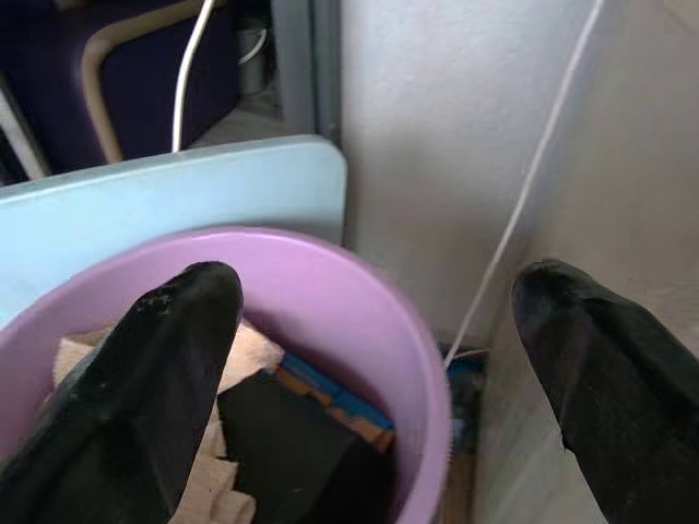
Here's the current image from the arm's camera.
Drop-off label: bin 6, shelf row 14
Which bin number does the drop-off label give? The label gives bin 6.
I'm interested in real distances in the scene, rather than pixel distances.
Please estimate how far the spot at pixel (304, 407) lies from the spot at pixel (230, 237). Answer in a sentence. The distance is about 16.5 centimetres.
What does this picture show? Two dark gripper fingers reach over a round purple bin holding crumpled tan paper-like material and a black item, beside a pale wall.
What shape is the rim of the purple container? Round
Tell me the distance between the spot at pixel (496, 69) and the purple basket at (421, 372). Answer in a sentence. I get 51.2 centimetres.
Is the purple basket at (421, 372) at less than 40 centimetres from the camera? yes
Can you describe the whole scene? A round purple bin with crumpled tan material, a black item and a blue and orange piece inside sits next to a light blue panel with a rounded corner. Two black gripper fingers come in from the lower left and lower right. Behind them are a pale grey surface, a thin white cord and a dark area with a tan curved bar.
